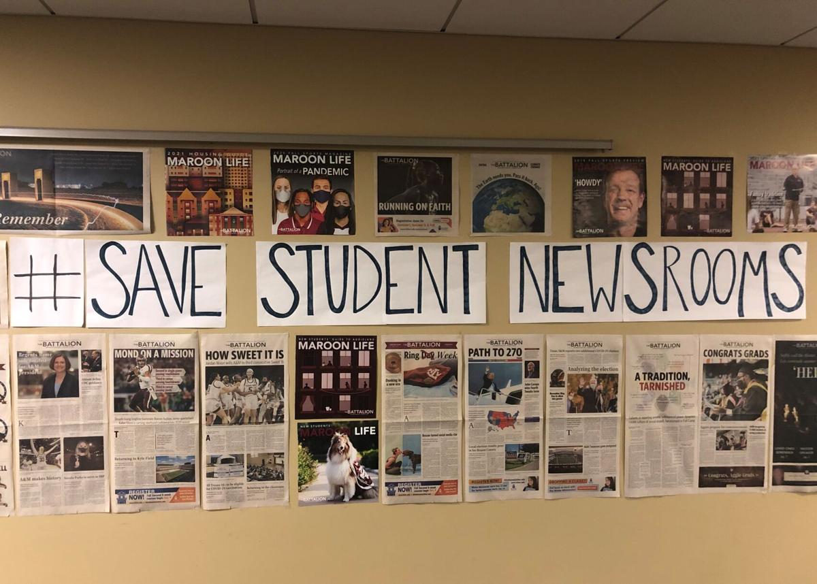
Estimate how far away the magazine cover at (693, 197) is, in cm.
143.9
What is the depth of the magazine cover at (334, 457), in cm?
138.7
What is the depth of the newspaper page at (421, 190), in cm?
138.4
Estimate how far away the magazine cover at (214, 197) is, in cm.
133.9
